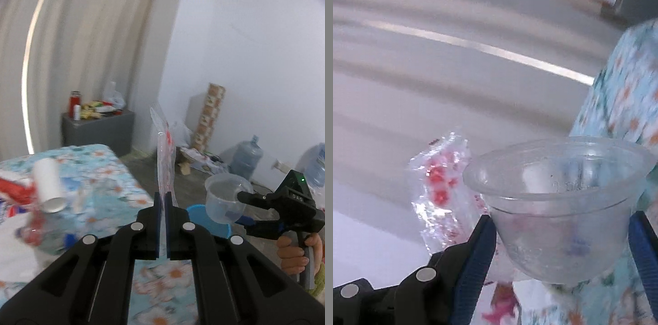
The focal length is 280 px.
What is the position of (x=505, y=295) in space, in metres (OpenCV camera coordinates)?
(0.025, 0.793, 1.537)

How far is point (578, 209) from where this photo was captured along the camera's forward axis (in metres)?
0.095

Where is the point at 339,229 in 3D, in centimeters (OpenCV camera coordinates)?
(-103.6, 42.7, 158.0)

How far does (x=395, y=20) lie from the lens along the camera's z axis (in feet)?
3.822

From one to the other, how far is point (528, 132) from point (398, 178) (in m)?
0.835

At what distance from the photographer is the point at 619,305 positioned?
0.232 meters

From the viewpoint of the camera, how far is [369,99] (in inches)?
54.87

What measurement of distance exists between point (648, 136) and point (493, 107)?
1105 millimetres

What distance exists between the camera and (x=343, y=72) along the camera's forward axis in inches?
52.56

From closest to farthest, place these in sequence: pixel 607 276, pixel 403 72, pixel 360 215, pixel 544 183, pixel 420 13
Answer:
1. pixel 544 183
2. pixel 607 276
3. pixel 420 13
4. pixel 403 72
5. pixel 360 215

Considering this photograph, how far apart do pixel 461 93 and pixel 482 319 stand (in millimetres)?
1457

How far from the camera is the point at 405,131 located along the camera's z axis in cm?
145.9

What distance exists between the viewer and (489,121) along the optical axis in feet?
4.528

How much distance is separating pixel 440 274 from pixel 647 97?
1.050 ft

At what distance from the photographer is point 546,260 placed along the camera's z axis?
11.2 cm

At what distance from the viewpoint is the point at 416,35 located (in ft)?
3.890

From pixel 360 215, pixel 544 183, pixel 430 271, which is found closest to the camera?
pixel 430 271

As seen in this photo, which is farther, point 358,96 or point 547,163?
point 358,96

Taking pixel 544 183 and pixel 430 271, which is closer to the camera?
pixel 430 271

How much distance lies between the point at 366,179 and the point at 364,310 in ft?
5.835

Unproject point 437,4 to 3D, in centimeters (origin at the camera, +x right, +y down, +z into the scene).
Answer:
(-29.8, -69.7, 110.5)

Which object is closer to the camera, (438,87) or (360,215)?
(438,87)

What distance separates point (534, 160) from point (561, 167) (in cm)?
1.6
